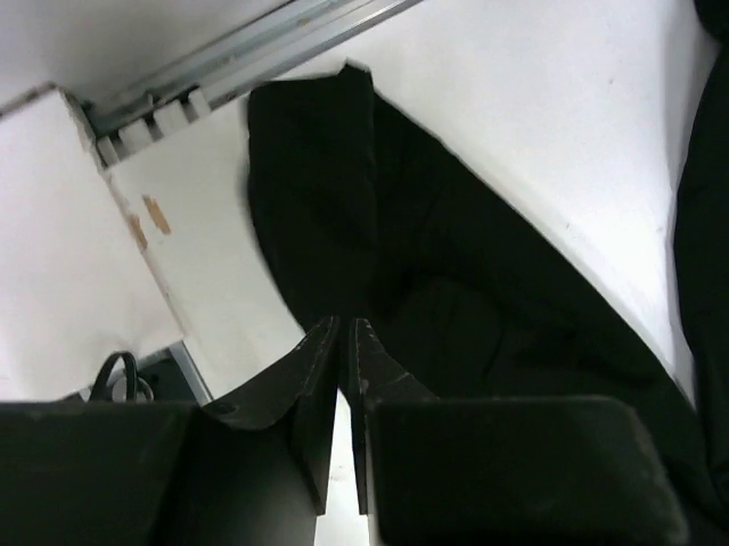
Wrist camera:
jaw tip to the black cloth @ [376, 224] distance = 16.2 centimeters.
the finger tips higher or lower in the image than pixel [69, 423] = Higher.
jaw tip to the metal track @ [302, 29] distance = 25.2 centimeters.
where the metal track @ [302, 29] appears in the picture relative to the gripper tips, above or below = Above.
